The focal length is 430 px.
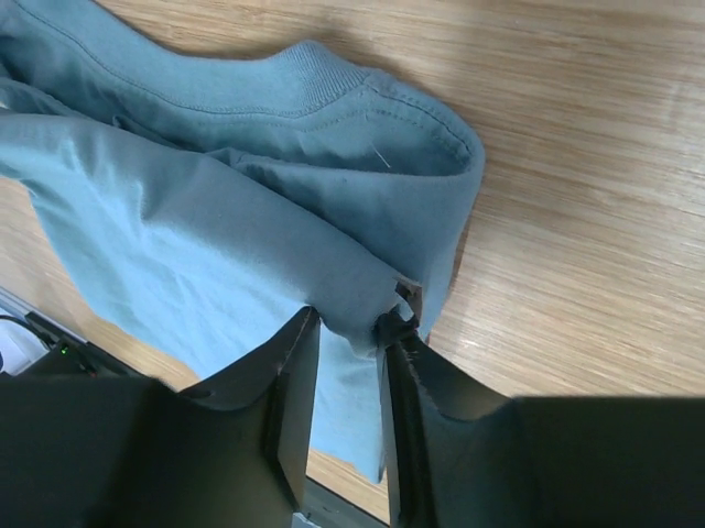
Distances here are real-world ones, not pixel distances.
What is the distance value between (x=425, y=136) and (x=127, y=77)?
14.1 cm

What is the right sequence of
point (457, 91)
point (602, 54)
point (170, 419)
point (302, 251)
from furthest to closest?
point (302, 251)
point (457, 91)
point (602, 54)
point (170, 419)

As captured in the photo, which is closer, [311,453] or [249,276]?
[249,276]

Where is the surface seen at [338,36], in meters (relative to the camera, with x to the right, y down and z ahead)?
(-0.005, -0.074, 0.140)

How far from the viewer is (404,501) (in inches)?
2.97

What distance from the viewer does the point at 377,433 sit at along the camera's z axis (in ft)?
0.701

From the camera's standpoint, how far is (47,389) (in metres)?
0.034

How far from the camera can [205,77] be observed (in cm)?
16.9

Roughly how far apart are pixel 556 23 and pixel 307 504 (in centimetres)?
49.4

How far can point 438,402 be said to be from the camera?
68 millimetres

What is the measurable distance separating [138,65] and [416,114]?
12.9 centimetres

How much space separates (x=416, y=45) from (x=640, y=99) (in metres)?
0.063

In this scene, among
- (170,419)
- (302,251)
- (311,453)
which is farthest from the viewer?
(311,453)

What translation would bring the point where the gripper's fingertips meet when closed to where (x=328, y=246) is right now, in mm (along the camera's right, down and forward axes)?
(-6, -24, 4)

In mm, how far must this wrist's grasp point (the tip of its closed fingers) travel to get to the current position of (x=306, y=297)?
15

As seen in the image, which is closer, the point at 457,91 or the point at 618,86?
the point at 618,86

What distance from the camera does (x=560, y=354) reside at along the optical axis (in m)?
0.172

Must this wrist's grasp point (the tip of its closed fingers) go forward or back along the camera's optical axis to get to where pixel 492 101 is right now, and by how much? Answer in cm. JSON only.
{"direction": "back", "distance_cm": 2.1}

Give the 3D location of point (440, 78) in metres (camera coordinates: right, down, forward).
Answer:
(0.026, -0.057, 0.132)

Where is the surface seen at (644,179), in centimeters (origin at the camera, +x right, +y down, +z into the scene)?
(8.2, -2.4, 12.0)

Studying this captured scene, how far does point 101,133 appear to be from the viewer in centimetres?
18.5

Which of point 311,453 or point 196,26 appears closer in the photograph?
point 196,26

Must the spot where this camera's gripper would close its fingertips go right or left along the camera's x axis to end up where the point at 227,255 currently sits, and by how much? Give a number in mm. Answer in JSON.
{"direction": "left", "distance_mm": 45}

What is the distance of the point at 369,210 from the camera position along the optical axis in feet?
0.492

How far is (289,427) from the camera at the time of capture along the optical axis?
8.2 cm

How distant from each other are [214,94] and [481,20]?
10.6 cm

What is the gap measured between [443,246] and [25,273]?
1.769ft
